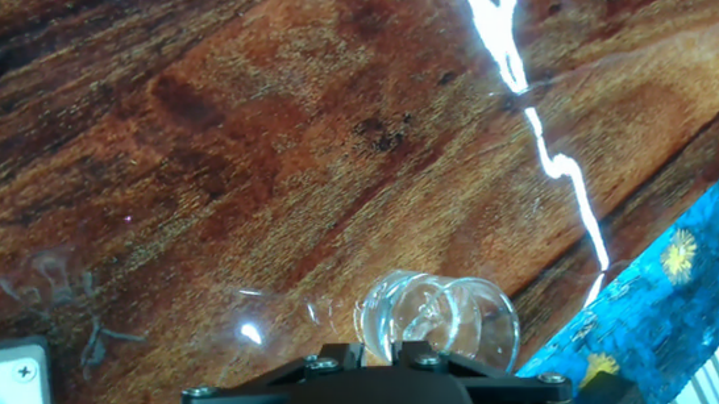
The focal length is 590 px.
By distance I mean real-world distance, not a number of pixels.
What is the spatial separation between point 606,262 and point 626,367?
0.115 meters

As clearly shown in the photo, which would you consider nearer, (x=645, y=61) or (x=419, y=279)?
(x=419, y=279)

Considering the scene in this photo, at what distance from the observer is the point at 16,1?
41.0 centimetres

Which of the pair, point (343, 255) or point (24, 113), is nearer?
point (24, 113)

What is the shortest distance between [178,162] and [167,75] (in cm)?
6.5

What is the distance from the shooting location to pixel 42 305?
41.3cm

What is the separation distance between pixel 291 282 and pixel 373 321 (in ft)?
0.263

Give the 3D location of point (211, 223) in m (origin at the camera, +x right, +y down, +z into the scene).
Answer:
(-0.113, 0.016, 0.458)

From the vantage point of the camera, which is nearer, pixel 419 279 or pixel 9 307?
pixel 9 307

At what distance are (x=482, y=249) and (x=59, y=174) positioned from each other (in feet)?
1.166

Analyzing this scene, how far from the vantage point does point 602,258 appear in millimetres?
614

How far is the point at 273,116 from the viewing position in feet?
1.568

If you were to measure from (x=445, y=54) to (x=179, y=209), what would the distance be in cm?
27.2

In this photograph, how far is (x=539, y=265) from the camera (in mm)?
582

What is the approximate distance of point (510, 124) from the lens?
571mm

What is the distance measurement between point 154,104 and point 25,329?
0.581 feet

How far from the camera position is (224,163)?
0.463 metres

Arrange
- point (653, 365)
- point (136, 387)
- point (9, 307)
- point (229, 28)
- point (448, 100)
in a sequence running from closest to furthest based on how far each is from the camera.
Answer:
point (9, 307) < point (136, 387) < point (229, 28) < point (448, 100) < point (653, 365)

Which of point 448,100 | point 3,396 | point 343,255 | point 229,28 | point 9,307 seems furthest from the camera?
point 448,100

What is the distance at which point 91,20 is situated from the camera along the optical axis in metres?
0.428

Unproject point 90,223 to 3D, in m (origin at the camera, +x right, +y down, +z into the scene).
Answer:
(-0.188, 0.015, 0.426)

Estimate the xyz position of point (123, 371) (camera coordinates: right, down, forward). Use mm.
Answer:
(-168, 121, 432)

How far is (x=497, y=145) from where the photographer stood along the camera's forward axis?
56.4 cm
